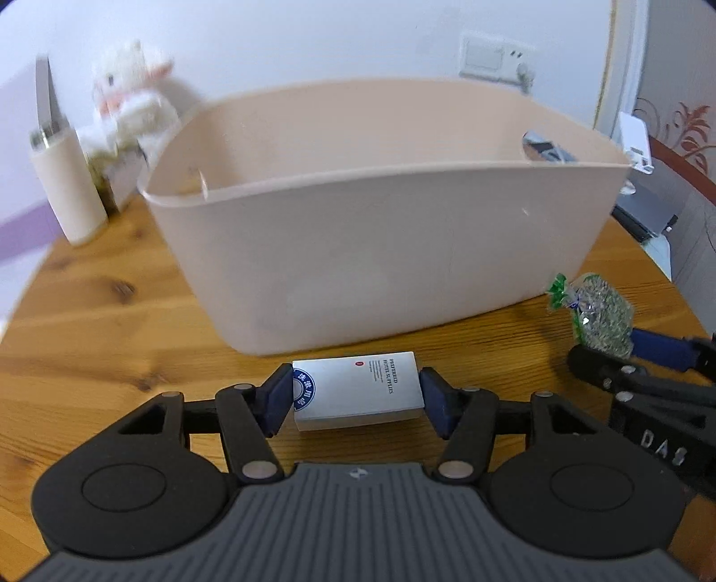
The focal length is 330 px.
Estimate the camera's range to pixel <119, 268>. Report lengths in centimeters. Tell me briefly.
Pixel <119, 268> sits 26.1 centimeters from the camera.
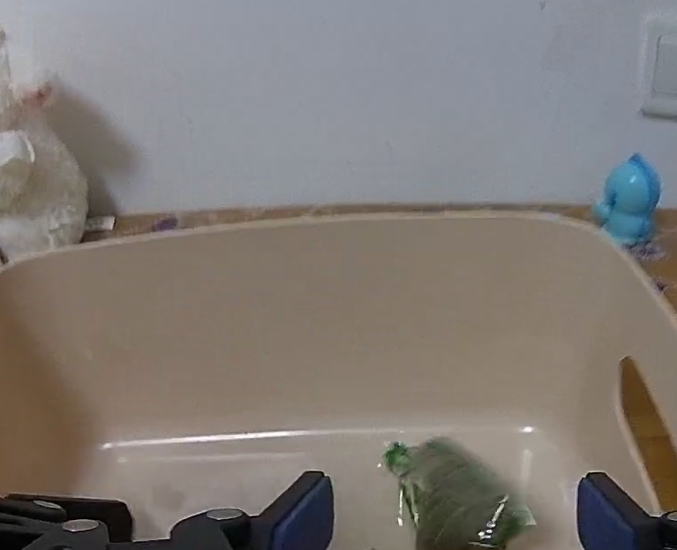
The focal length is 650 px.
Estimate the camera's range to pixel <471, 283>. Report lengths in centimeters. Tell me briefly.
Pixel <471, 283> sits 28.9 centimeters from the camera.
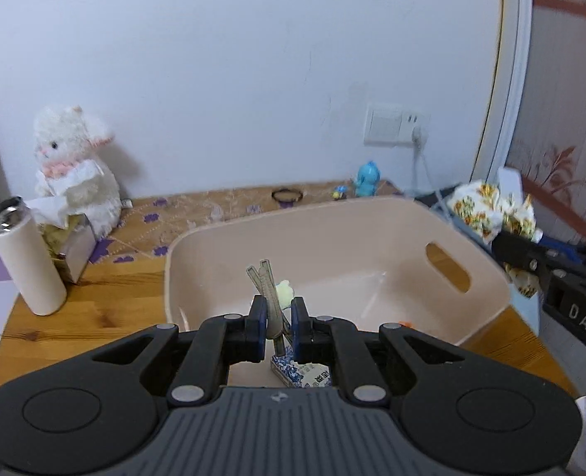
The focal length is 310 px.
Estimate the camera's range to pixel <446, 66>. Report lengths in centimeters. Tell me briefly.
Pixel <446, 66> sits 57.0 centimeters from the camera.
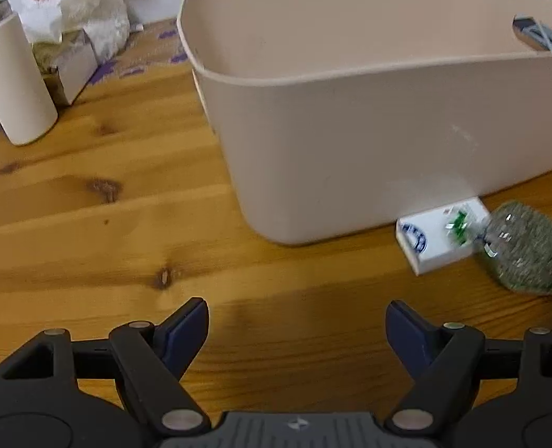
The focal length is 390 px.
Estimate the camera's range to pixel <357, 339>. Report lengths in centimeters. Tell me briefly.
Pixel <357, 339> sits 19.2 centimeters from the camera.
